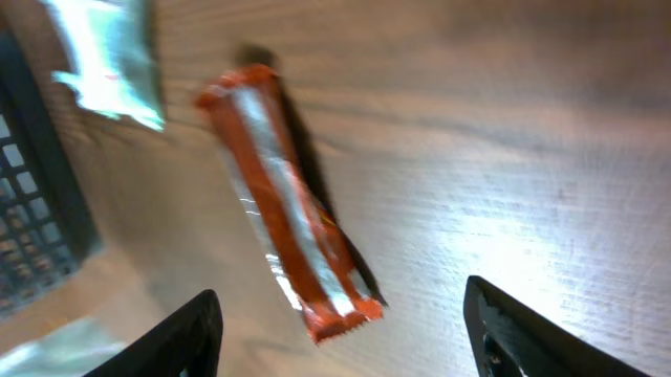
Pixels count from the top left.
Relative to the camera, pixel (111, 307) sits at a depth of 64.2 centimeters.
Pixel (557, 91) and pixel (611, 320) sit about 10.0 centimeters from each other.
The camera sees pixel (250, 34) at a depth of 19.7 centimeters.
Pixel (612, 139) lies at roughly 12.0 centimeters from the camera.
